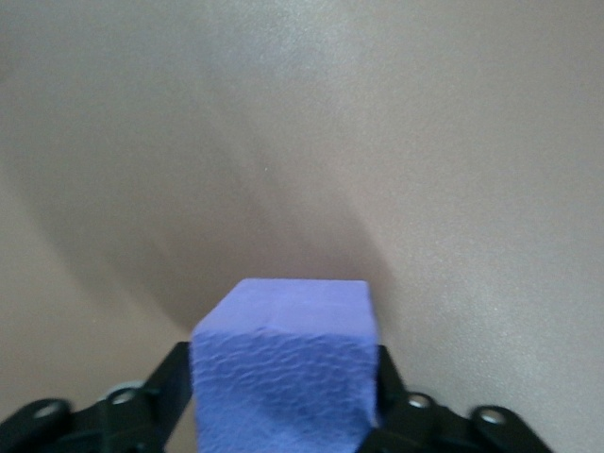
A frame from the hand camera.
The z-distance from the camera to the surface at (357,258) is 16.8 cm.
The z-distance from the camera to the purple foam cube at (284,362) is 11.3 cm.
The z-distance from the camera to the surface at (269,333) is 11.5 cm.
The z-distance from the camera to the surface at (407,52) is 15.4 cm.
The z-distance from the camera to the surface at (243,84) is 16.2 cm.
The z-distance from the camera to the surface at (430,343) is 17.0 cm.
